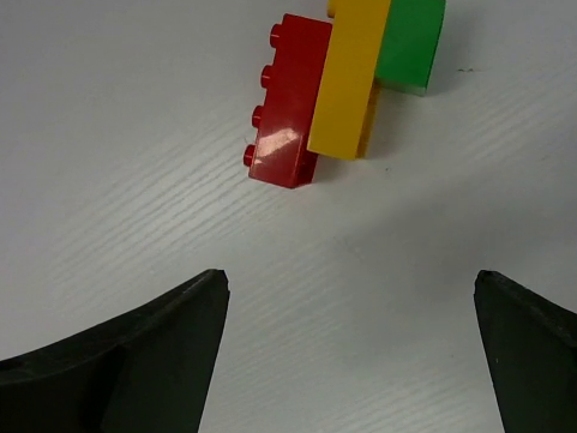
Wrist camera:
Which way should the end effector shift to line up with the green brick, left or right? Answer: right
How far off is the green brick from whoever took this picture? Measure in m. Answer: about 0.169 meters
